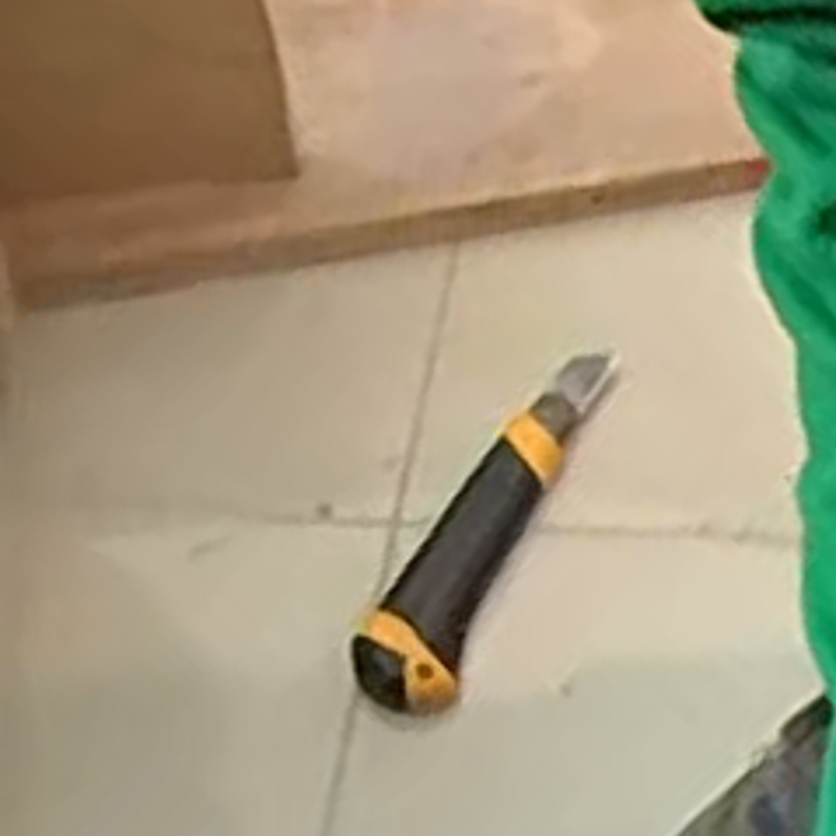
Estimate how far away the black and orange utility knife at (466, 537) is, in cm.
82.2
